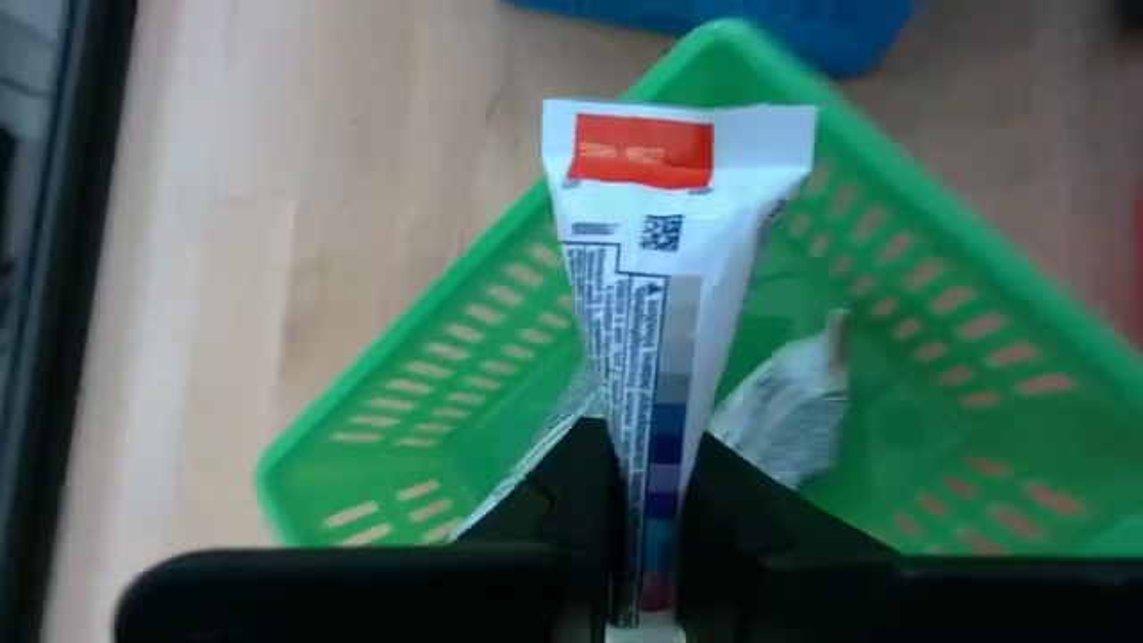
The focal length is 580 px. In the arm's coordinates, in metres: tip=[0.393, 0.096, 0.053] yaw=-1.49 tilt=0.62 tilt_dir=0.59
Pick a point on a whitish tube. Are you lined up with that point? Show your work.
Whitish tube: at (652, 306)
Going straight down, the gripper lands at: (679, 429)
Error right in the picture ≈ 0.012 m, after correcting for the viewing angle (in raw pixels, the point is left of the landing spot)
Error up in the picture ≈ 0.015 m
Picture right, in the arm's axes = (cos(yaw), sin(yaw)) = (cos(-1.49), sin(-1.49)) = (0.081, -0.997)
Picture up, in the arm's axes = (-sin(yaw), cos(yaw)) = (0.997, 0.081)
Move = error right * picture right + error up * picture up = 0.012 * (0.081, -0.997) + 0.015 * (0.997, 0.081) = (0.016, -0.011) m
New position = tip + move = (0.393, 0.096) + (0.016, -0.011) = (0.409, 0.085) m
Length of the move = sqrt(0.016^2 + (-0.011)^2) = 0.019 m
Lined up (within 0.02 m)? 0.019 < 0.02, so yes
